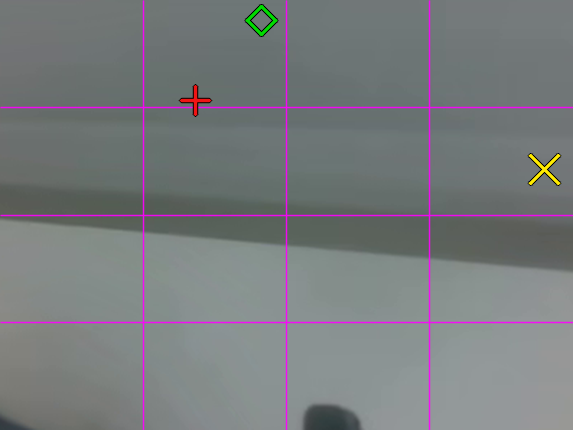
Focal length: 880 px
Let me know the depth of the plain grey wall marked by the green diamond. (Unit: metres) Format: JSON {"result_m": 0.524}
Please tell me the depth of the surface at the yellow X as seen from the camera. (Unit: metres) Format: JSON {"result_m": 0.626}
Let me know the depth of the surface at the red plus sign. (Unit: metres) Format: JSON {"result_m": 0.609}
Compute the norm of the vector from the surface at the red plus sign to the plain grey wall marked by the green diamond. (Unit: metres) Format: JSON {"result_m": 0.105}
